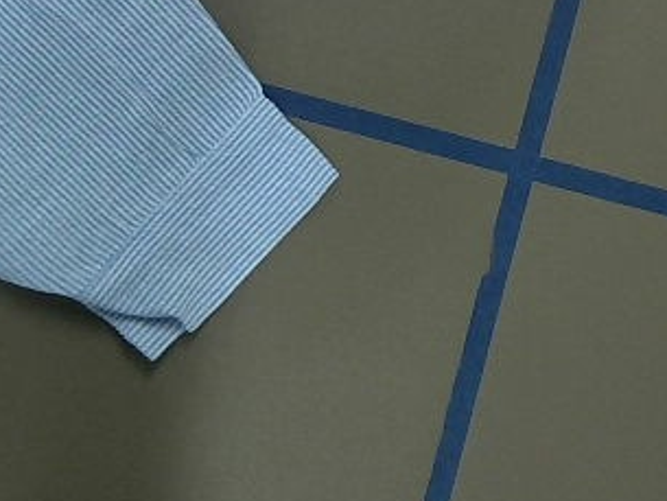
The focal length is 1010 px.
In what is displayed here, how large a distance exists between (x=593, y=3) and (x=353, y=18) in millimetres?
96

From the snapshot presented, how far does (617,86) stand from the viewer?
1.322 feet

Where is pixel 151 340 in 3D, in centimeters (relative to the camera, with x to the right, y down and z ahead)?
(-7.0, 3.4, 39.1)

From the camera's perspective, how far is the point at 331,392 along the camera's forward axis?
0.407m

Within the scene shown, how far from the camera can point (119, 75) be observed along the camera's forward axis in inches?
15.19

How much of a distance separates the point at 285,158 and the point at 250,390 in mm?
93

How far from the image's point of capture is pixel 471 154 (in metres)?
0.401

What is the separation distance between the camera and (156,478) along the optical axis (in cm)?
40.6

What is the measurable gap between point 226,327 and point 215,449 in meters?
0.048

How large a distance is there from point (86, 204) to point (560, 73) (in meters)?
0.194

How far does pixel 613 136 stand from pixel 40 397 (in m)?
0.249

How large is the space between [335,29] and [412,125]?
4.9cm

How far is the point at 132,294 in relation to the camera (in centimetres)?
38.5

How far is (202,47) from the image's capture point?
385 millimetres

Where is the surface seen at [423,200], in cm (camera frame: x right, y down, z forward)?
(3.5, -2.0, 40.3)

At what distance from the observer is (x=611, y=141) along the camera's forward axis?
40.5cm

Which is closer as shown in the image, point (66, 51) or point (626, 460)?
point (66, 51)

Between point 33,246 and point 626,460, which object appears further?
point 626,460

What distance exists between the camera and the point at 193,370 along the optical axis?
0.404m

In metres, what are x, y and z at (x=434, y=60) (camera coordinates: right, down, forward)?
(0.040, -0.076, 0.398)
